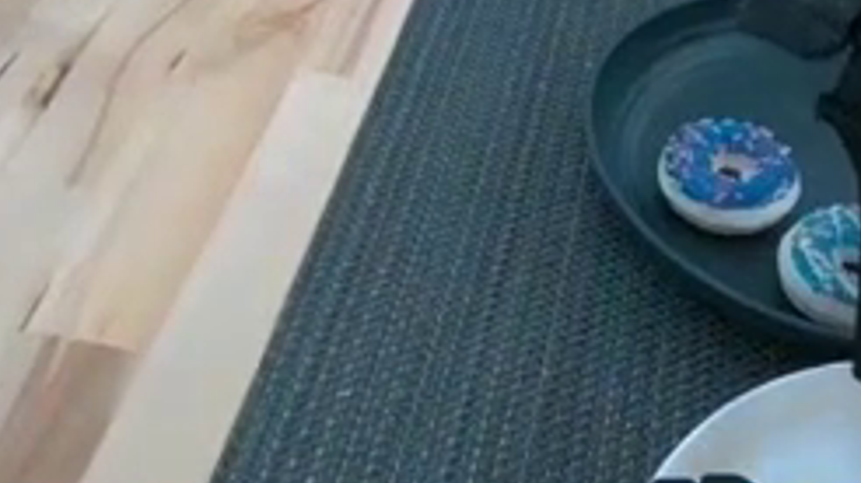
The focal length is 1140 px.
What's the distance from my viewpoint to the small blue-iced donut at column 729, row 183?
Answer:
39.2 cm
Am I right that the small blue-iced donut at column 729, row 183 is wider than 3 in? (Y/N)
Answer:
N
